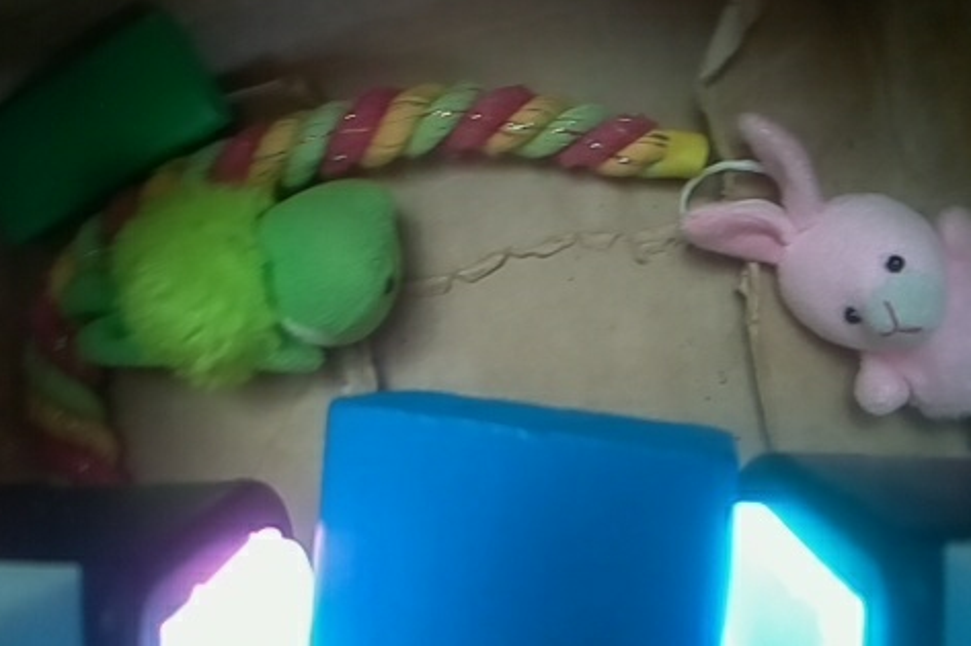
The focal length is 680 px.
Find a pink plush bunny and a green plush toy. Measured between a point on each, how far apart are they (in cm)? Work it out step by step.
Pink plush bunny: pixel (951, 323), depth ≈ 15.5 cm
Green plush toy: pixel (226, 286), depth ≈ 13.9 cm
Difference in the image plane ≈ 16.4 cm
Depth difference = 15.5 − 13.9 = 1.6 cm
Straight-line distance = √(difference in the image plane² + depth difference²) = √(16.4² + 1.6²) = 16.5 cm
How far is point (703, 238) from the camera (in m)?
0.17
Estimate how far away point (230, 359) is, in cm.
14.6
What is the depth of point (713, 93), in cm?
17.2
